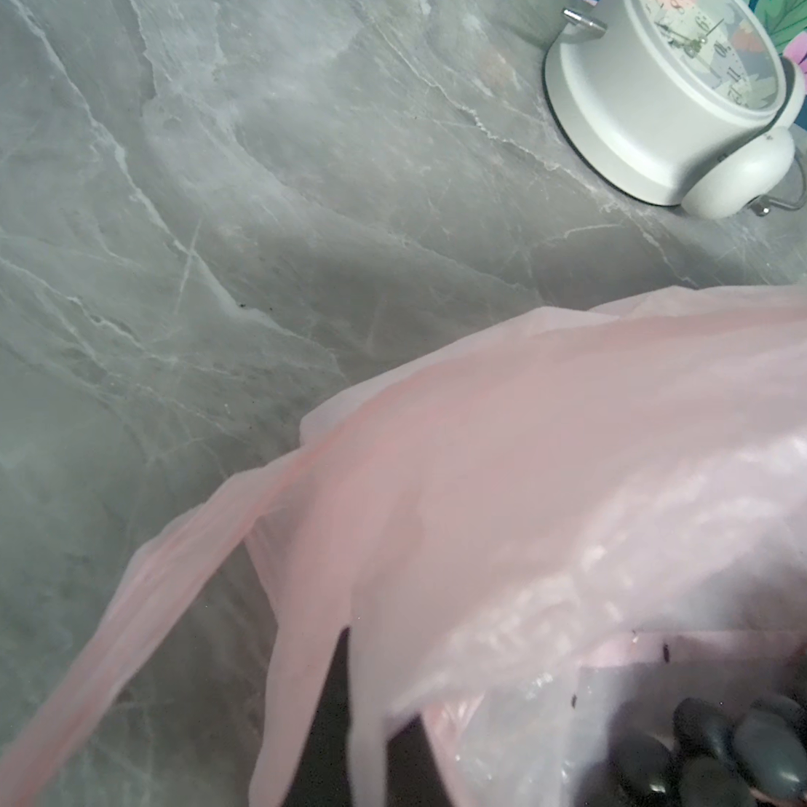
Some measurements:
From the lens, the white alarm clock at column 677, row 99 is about 22.6 centimeters away.
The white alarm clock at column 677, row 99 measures 11.8 centimeters across.
